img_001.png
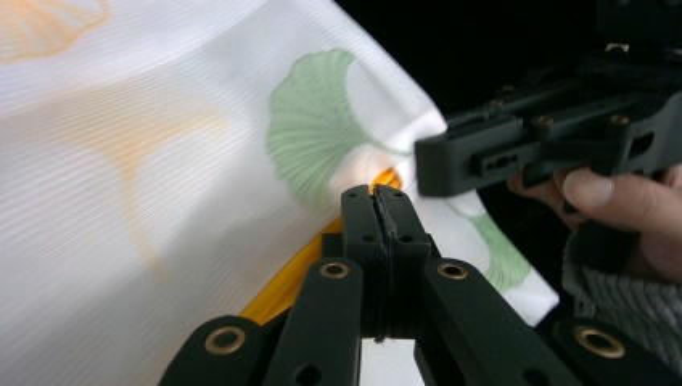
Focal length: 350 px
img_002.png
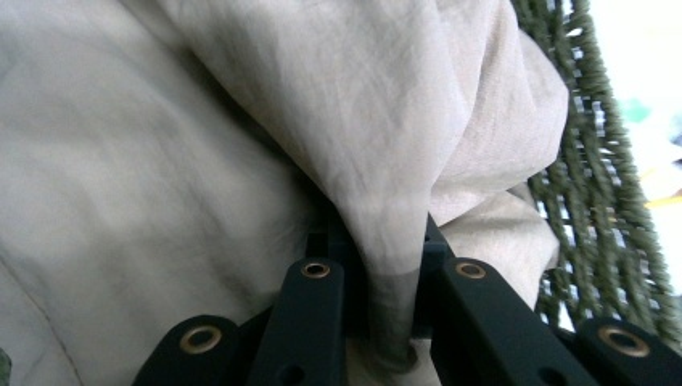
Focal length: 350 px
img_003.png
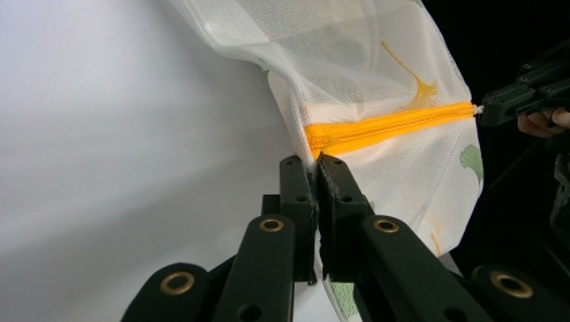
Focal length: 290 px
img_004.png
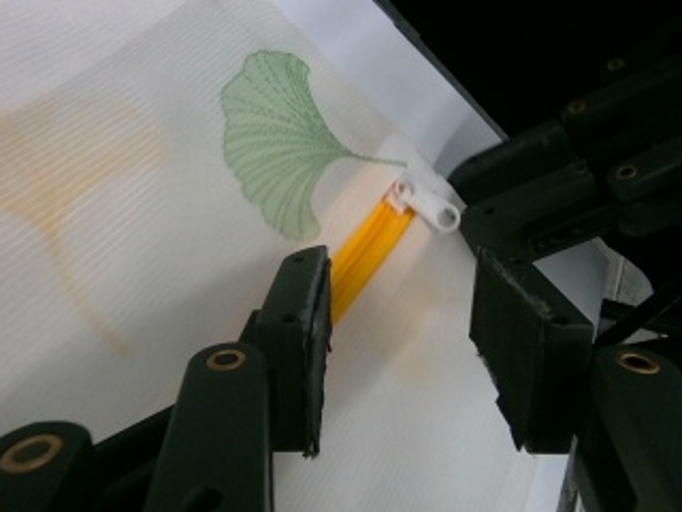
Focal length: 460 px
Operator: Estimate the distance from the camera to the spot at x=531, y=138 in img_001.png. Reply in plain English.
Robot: The z-distance from the camera to the spot at x=531, y=138 in img_001.png is 0.155 metres.
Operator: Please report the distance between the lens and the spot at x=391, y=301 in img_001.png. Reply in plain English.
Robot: The spot at x=391, y=301 in img_001.png is at a depth of 0.082 metres.
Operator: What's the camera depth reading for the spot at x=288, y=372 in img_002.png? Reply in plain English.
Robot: The estimated depth of the spot at x=288, y=372 in img_002.png from the camera is 0.050 metres.
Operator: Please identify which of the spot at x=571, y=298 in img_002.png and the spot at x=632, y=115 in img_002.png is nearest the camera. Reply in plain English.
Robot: Looking at the spot at x=571, y=298 in img_002.png and the spot at x=632, y=115 in img_002.png, what sits nearer the lens is the spot at x=571, y=298 in img_002.png.
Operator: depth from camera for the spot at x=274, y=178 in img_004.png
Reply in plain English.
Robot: In camera coordinates, the spot at x=274, y=178 in img_004.png has a depth of 0.127 metres.
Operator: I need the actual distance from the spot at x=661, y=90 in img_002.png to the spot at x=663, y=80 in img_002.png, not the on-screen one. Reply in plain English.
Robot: The estimated distance from the spot at x=663, y=80 in img_002.png to the spot at x=661, y=90 in img_002.png is 0.015 metres.
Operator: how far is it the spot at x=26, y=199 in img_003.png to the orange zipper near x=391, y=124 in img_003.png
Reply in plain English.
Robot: The actual distance between the spot at x=26, y=199 in img_003.png and the orange zipper near x=391, y=124 in img_003.png is close to 0.172 metres.
